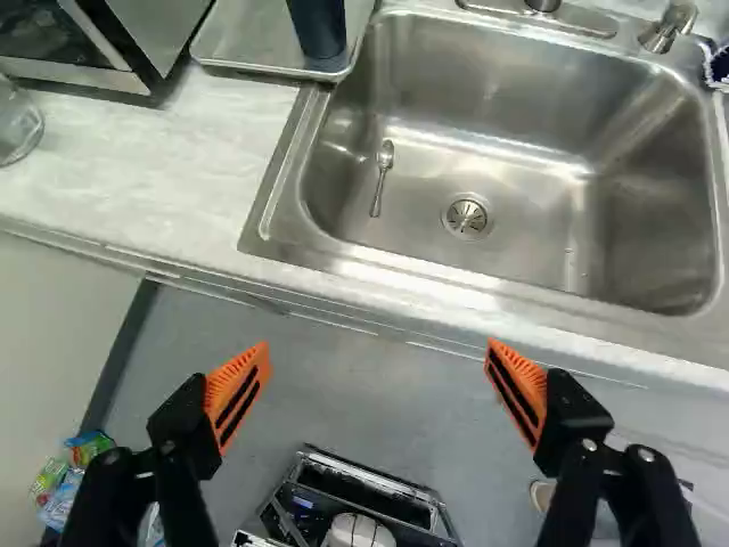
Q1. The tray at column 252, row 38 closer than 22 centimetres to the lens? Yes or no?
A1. no

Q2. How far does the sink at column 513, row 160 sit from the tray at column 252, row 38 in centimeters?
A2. 52.2

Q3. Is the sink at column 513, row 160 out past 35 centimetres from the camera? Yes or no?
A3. yes

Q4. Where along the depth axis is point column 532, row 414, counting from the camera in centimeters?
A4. 12.6

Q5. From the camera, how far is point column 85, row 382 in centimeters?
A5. 96.0

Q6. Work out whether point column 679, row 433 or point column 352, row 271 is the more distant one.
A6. point column 679, row 433

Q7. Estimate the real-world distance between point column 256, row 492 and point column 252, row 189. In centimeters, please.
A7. 111.4

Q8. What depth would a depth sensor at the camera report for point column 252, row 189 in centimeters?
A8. 34.2

